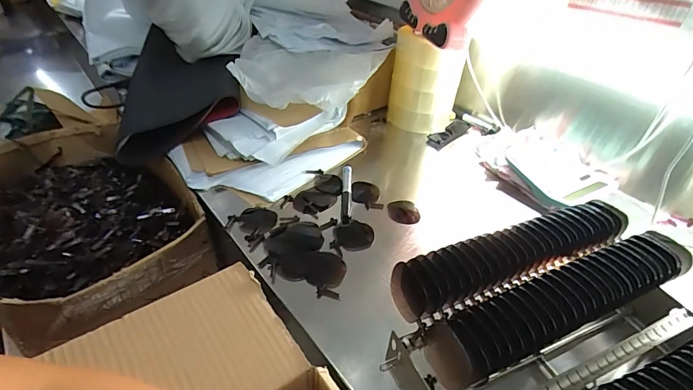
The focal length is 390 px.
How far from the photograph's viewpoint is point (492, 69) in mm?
888

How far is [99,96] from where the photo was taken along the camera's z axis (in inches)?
42.55

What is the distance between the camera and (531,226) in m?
0.446

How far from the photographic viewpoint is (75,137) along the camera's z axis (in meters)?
0.815

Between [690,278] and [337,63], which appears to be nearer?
[690,278]

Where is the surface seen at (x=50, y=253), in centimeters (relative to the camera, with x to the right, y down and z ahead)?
(-41.5, 8.2, 54.9)

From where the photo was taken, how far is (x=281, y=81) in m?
0.702

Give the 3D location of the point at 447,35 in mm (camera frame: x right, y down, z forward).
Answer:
(173, -272, 667)

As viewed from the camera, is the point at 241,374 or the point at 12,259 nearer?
the point at 241,374

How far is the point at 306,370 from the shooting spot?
0.368 m

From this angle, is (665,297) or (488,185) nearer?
(665,297)

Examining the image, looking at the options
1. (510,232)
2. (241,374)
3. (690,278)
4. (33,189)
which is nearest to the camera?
(241,374)

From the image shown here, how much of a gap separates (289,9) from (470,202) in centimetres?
56.3

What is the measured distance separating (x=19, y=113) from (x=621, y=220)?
44.67 inches

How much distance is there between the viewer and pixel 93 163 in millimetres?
795

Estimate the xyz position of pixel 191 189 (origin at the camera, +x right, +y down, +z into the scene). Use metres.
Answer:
(-0.244, -0.009, 0.617)

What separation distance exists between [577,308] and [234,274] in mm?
342

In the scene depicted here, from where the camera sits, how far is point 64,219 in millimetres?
603

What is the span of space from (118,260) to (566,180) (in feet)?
2.326

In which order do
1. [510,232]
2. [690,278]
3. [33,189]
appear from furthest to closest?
[33,189], [690,278], [510,232]

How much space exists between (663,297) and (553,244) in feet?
0.599

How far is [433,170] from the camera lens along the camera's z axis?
2.618ft

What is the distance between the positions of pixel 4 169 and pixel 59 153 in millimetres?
90
